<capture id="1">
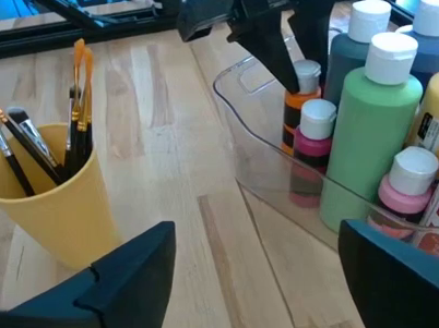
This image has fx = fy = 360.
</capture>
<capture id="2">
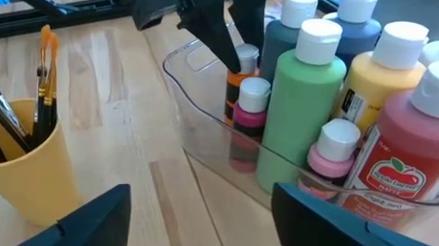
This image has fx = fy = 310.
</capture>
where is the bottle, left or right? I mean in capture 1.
right

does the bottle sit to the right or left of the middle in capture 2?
right

